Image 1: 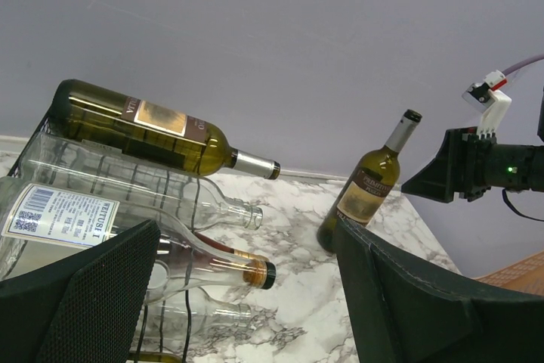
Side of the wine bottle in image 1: left.
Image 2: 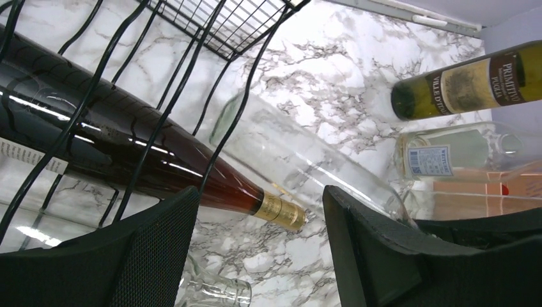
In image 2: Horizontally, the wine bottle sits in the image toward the right.
